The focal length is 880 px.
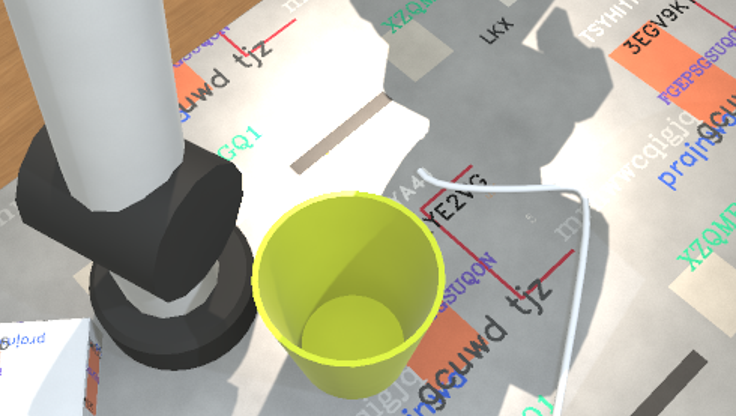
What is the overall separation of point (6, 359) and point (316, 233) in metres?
0.182

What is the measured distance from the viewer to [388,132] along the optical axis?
564mm

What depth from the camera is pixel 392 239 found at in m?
0.449

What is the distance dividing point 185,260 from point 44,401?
0.130 m

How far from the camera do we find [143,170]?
1.165 feet

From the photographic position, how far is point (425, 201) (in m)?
0.539

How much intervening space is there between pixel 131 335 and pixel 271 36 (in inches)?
9.47

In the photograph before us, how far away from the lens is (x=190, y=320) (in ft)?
1.525

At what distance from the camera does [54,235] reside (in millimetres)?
393

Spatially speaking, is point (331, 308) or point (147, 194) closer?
point (147, 194)

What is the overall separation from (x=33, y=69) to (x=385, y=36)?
32.3cm

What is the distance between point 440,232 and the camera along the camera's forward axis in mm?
529

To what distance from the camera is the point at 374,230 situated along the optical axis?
451 millimetres

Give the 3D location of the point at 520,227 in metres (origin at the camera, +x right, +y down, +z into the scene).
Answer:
(0.091, 0.012, 0.530)

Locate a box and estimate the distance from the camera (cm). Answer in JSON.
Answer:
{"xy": [9, 389], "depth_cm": 45.5}

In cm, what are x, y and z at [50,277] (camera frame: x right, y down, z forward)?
(-19.0, 4.1, 51.6)

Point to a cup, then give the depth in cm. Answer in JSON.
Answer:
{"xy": [349, 289], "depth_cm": 49.9}
